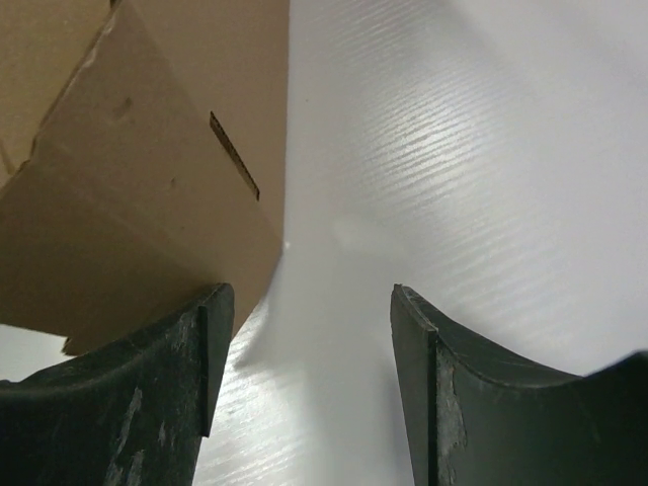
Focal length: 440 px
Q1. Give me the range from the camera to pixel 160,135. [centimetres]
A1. 10.3 centimetres

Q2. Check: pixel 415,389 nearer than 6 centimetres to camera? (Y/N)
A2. N

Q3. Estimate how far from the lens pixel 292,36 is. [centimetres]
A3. 24.1 centimetres

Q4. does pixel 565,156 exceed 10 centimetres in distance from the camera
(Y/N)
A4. Y

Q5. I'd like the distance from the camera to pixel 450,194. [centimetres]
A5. 19.7 centimetres

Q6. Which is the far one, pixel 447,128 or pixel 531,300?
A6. pixel 447,128

